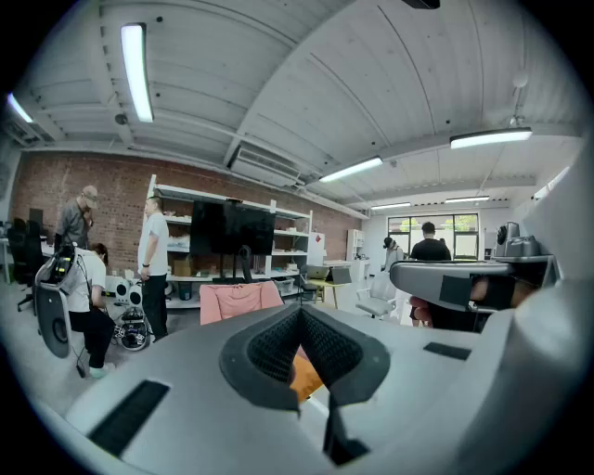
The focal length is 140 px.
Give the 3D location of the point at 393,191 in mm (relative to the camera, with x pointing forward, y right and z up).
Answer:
(3420, 2673, 1216)

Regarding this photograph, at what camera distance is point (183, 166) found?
209.6 centimetres

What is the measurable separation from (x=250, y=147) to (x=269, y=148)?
534 mm

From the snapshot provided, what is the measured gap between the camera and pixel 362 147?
2.002 meters

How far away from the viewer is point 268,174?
271.0 cm

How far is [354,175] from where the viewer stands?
3034mm

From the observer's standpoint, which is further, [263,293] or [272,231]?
[272,231]

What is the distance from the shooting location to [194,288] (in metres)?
2.149

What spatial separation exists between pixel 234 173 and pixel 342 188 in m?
2.898

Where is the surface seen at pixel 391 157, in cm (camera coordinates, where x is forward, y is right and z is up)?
(181.8, 147.6, 122.9)

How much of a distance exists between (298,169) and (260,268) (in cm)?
239.2

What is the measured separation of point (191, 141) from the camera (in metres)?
1.935

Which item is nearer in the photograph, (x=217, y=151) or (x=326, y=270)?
(x=326, y=270)

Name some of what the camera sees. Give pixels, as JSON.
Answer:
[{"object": "cushion", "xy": [307, 375]}]

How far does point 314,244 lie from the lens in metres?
3.306

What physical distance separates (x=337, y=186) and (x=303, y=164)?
1639 mm

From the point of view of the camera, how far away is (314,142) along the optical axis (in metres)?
2.061
